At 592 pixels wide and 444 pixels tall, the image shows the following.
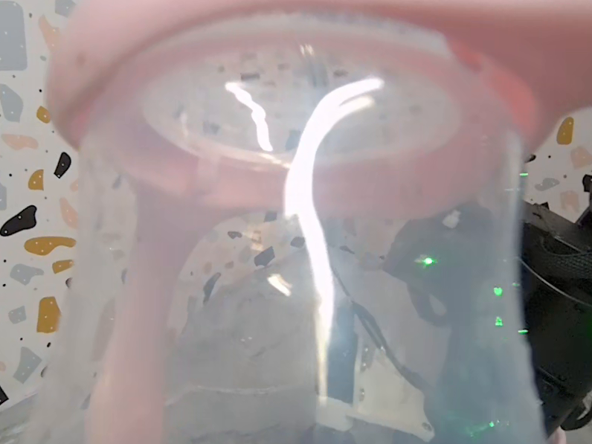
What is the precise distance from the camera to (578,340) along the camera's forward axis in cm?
27.2

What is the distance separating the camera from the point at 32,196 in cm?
58.2

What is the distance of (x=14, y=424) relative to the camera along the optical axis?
551 millimetres

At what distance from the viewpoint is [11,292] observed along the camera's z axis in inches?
22.83

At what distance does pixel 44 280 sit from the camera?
2.001ft

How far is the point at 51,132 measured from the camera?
23.05 inches

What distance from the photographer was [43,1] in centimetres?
55.1

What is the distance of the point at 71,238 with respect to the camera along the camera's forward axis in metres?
0.63

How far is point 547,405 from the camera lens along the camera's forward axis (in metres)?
0.29
